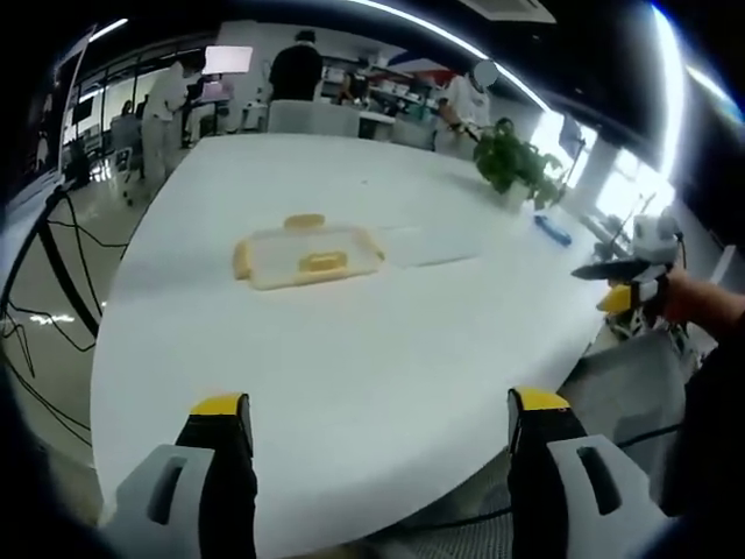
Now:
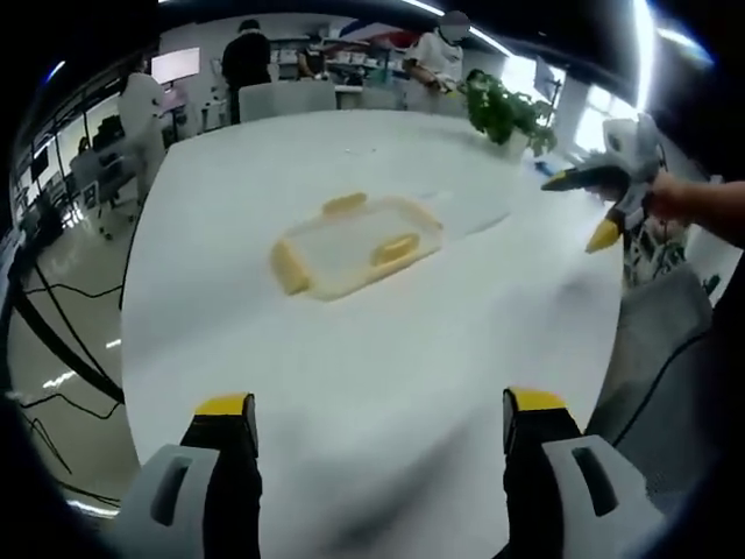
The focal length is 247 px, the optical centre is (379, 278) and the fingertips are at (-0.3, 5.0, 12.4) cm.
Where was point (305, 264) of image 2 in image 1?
[251, 260]
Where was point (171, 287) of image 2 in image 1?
[160, 253]
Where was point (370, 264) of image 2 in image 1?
[298, 270]
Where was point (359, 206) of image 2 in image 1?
[317, 226]
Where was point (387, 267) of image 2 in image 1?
[314, 275]
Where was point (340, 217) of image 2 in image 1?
[297, 231]
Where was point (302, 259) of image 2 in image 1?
[251, 256]
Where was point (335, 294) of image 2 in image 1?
[265, 286]
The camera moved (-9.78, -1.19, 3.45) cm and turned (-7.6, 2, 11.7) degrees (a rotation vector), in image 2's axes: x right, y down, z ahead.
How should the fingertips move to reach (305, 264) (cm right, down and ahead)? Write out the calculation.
In image 1: (251, 260)
Lens distortion: too large to triangulate
Depth ≈ 23.8 cm
Right of the camera ≈ -7.4 cm
Down from the camera ≈ -1.4 cm
Offset = (right, down, depth) - fingertips = (-7.4, -1.4, 23.8) - (-0.3, 5.0, 12.4) = (-7.1, -6.4, 11.4) cm
Between the fingers? no
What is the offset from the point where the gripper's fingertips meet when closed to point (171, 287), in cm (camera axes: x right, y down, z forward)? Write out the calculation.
In image 1: (160, 253)
Lens distortion: too large to triangulate
Depth ≈ 19.7 cm
Right of the camera ≈ -22.6 cm
Down from the camera ≈ 0.9 cm
Offset = (right, down, depth) - fingertips = (-22.6, 0.9, 19.7) - (-0.3, 5.0, 12.4) = (-22.3, -4.1, 7.3) cm
Between the fingers? no
